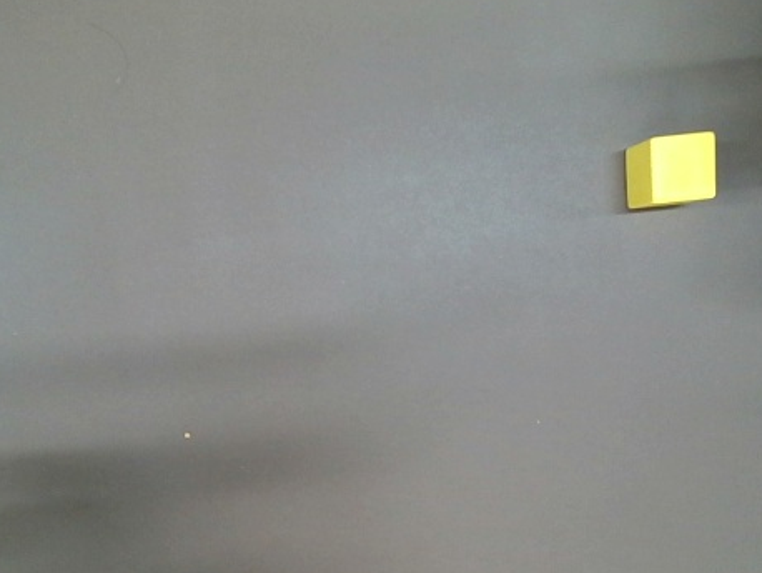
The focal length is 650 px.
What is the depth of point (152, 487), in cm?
58.4
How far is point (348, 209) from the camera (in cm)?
54.2
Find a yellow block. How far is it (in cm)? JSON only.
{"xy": [669, 169], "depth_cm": 48.8}
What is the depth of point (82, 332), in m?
0.56
